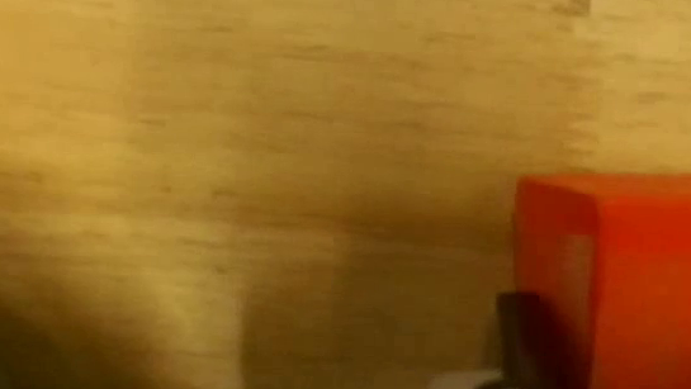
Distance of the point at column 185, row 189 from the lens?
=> ~173 mm
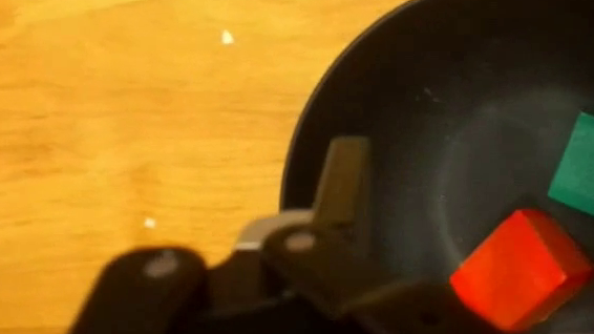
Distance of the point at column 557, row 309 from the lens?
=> ~284 mm
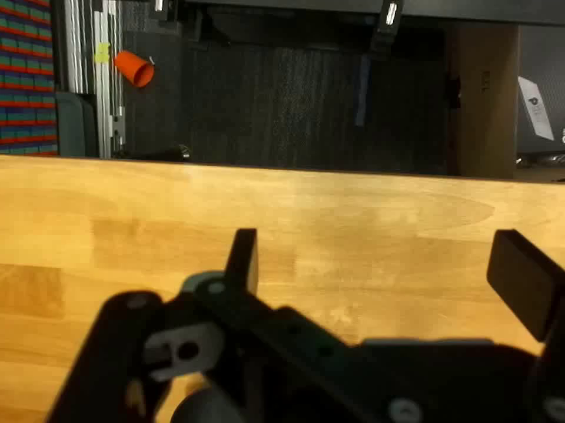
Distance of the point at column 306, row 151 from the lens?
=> ~1251 mm
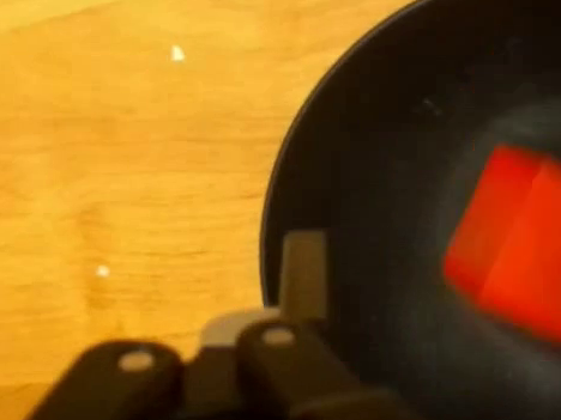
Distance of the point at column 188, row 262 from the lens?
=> ~354 mm
